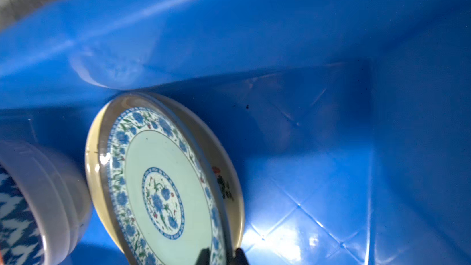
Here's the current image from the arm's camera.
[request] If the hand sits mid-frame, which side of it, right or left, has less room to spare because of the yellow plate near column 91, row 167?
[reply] left
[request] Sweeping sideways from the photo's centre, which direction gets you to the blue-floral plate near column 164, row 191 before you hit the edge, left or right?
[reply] left
